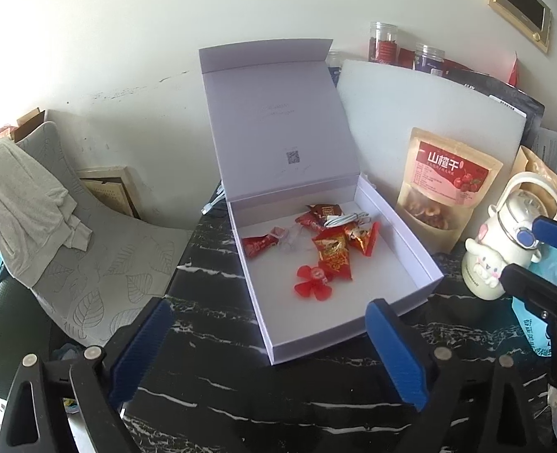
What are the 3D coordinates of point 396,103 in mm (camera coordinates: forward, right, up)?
(334, 186, 190)

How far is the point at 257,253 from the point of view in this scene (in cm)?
36.0

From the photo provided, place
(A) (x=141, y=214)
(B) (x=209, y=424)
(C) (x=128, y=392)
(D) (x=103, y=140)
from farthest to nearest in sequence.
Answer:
(A) (x=141, y=214) → (D) (x=103, y=140) → (B) (x=209, y=424) → (C) (x=128, y=392)

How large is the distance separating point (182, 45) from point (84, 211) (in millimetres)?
607

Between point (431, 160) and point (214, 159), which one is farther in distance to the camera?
point (214, 159)

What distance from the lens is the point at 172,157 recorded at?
0.705 meters

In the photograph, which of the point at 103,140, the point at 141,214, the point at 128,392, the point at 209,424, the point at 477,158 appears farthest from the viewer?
the point at 141,214

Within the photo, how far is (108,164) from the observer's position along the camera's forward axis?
749 millimetres

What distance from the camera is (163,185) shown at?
788 mm

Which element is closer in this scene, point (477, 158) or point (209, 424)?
point (209, 424)

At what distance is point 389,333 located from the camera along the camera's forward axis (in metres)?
0.087

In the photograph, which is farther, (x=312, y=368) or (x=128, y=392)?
(x=312, y=368)

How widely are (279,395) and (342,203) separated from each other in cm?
32.0

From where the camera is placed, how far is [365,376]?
24.0 cm

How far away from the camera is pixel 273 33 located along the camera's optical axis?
0.436m

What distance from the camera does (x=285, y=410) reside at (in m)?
0.217

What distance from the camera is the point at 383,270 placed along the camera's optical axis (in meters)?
0.336

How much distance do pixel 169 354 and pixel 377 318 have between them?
263 mm

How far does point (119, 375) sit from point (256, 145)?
352 millimetres

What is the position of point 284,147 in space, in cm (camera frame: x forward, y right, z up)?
(37.7, 1.0, 12.0)

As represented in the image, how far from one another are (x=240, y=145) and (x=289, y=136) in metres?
0.076

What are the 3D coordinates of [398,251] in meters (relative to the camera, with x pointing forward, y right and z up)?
(0.344, 0.176, -0.037)

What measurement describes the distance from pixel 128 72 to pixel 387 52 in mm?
641
